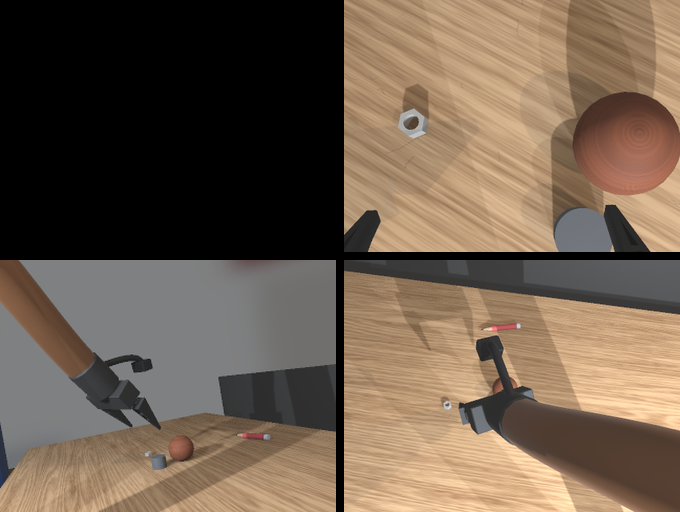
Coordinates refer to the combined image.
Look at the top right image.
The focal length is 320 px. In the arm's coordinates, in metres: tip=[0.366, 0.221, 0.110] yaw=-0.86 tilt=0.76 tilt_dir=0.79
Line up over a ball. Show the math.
Ball: pixel (626, 143)
Spot straight below the gripper: (512, 207)
Gap right in the picture ≈ 0.059 m
Gap up in the picture ≈ 0.031 m
Picture right, in the arm's axes = (cos(yaw), sin(yaw)) = (cos(-0.86), sin(-0.86)) = (0.652, -0.758)
Picture up, in the arm's axes = (-sin(yaw), cos(yaw)) = (0.758, 0.652)
Move = gap right × picture right + gap up × picture up = 0.059 × (0.652, -0.758) + 0.031 × (0.758, 0.652) = (0.062, -0.025) m
Goal = tip + move = (0.366, 0.221) + (0.062, -0.025) = (0.428, 0.196) m
Distance to move = √(0.062² + (-0.025)²) = 0.067 m
Already lined up (within 0.02 m)? 0.067 ≥ 0.02, so no
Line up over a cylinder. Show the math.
Cylinder: pixel (582, 237)
Spot straight below the gripper: (512, 207)
Gap right in the picture ≈ 0.040 m
Gap up in the picture ≈ -0.016 m
Picture right, in the arm's axes = (cos(yaw), sin(yaw)) = (cos(-0.86), sin(-0.86)) = (0.652, -0.758)
Picture up, in the arm's axes = (-sin(yaw), cos(yaw)) = (0.758, 0.652)
Move = gap right × picture right + gap up × picture up = 0.040 × (0.652, -0.758) + (-0.016) × (0.758, 0.652) = (0.014, -0.041) m
Goal = tip + move = (0.366, 0.221) + (0.014, -0.041) = (0.380, 0.180) m
Distance to move = √(0.014² + (-0.041)²) = 0.043 m
Already lined up (within 0.02 m)? 0.043 ≥ 0.02, so no
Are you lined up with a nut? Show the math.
Nut: pixel (406, 121)
Spot straight below the gripper: (512, 207)
Gap right in the picture ≈ -0.070 m
Gap up in the picture ≈ 0.057 m
Picture right, in the arm's axes = (cos(yaw), sin(yaw)) = (cos(-0.86), sin(-0.86)) = (0.652, -0.758)
Picture up, in the arm's axes = (-sin(yaw), cos(yaw)) = (0.758, 0.652)
Move = gap right × picture right + gap up × picture up = -0.070 × (0.652, -0.758) + 0.057 × (0.758, 0.652) = (-0.002, 0.090) m
Goal = tip + move = (0.366, 0.221) + (-0.002, 0.090) = (0.364, 0.311) m
Distance to move = √((-0.002)² + 0.090²) = 0.090 m
Lined up (within 0.02 m)? 0.090 ≥ 0.02, so no
